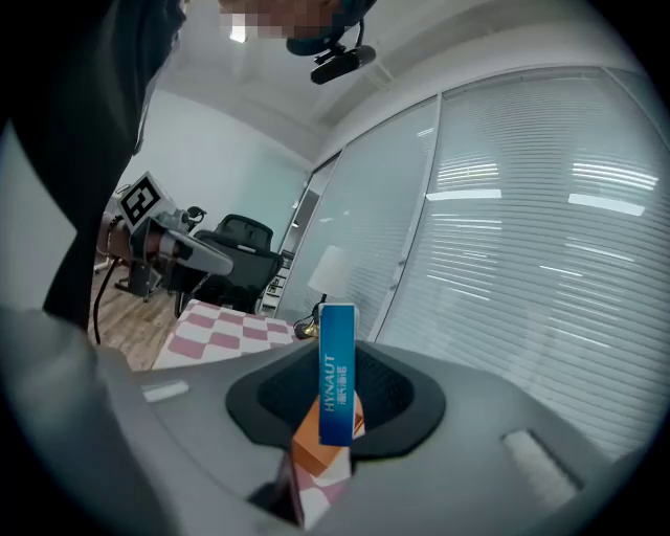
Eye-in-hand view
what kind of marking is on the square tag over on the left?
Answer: it has a blocky black and white pattern, like a fiducial marker.
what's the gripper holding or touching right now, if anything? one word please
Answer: box
The point at (303, 357) and the point at (403, 158): which is further from the camera?
Answer: the point at (403, 158)
distance camera the carton at (338, 366)
Answer: about 8.8 centimeters
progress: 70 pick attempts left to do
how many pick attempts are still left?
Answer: there are 70 pick attempts left.
Is the point at (439, 354) more in the foreground than the point at (310, 260)? Answer yes or no.
Answer: yes
Report the depth value at the point at (321, 273).
Answer: about 56.6 centimeters
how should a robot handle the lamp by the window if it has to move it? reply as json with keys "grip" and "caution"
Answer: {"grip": "hold it by the base or stem", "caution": "don't squeeze the shade, and watch out for any cord"}
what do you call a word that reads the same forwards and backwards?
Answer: a palindrome
